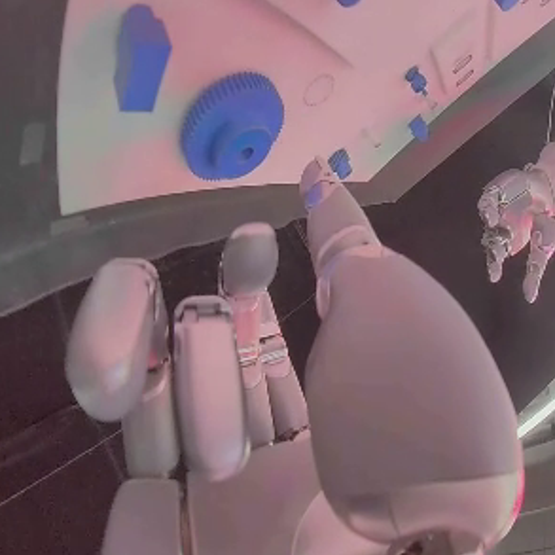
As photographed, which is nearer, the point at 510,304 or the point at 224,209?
the point at 224,209

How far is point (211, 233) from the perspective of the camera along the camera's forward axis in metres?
0.261

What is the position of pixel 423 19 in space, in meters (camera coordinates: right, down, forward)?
(0.092, -0.143, 0.121)

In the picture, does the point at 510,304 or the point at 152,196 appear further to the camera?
the point at 510,304

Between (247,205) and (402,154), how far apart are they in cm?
27.9

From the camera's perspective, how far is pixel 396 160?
384 mm

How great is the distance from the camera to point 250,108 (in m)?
0.124

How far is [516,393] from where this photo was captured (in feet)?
2.566

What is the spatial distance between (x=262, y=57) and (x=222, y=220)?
15.4 centimetres

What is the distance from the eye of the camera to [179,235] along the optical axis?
8.97 inches

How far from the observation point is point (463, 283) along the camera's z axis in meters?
0.844

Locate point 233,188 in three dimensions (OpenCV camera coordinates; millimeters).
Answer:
(-39, -63, 221)

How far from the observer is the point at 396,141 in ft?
0.999

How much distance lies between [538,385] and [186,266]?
1.513 m

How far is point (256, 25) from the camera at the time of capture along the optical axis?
9.6 cm

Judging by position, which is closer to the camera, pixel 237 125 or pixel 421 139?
pixel 237 125

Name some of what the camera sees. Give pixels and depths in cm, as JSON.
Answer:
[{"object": "gear", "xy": [235, 125], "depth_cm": 12.5}, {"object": "blue block", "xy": [141, 55], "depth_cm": 6.1}]

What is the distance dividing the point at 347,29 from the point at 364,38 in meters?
0.018
